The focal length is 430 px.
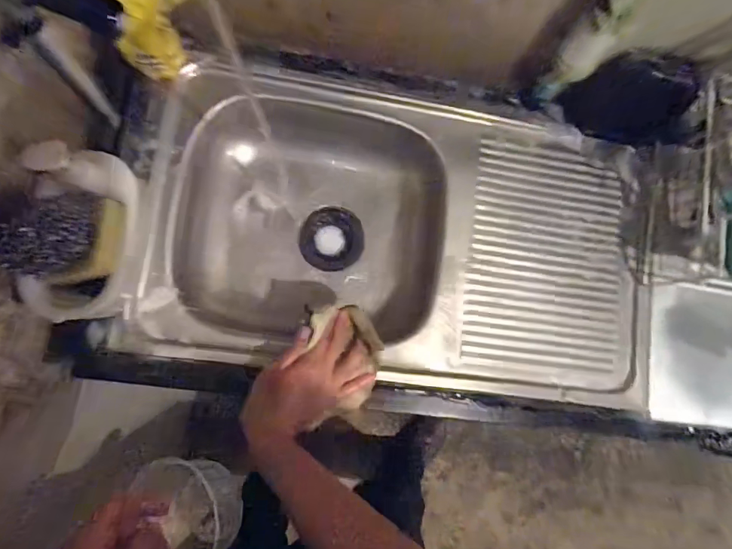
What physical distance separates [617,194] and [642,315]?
7.46 inches

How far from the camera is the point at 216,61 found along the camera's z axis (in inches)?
23.28

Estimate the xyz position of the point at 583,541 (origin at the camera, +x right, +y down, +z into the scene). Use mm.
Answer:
(801, 983, 1587)

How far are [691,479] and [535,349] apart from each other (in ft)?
4.013

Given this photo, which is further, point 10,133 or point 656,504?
point 656,504

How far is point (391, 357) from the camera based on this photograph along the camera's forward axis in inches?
26.49

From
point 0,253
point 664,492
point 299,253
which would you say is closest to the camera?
point 0,253

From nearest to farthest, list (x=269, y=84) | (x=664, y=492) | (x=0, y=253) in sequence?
(x=0, y=253) < (x=269, y=84) < (x=664, y=492)

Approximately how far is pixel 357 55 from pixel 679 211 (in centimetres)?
55.2

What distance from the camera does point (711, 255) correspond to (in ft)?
1.799

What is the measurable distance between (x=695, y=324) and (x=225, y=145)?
776 mm

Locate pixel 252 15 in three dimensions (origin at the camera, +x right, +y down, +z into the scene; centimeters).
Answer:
(-15.3, -34.8, 57.7)

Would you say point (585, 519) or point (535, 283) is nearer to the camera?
point (535, 283)

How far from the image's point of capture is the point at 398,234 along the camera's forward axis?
70.6 centimetres

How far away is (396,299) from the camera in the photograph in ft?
2.322

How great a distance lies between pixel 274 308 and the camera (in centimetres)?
68.7

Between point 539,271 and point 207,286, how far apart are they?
506 mm

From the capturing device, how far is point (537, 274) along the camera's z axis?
0.661 meters

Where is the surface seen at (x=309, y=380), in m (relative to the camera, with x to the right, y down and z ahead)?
(-0.068, 0.127, 0.515)

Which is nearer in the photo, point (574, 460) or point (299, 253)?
point (299, 253)

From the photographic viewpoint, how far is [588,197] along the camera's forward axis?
2.187 feet

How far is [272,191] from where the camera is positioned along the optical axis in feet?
2.281

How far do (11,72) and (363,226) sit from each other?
0.469m
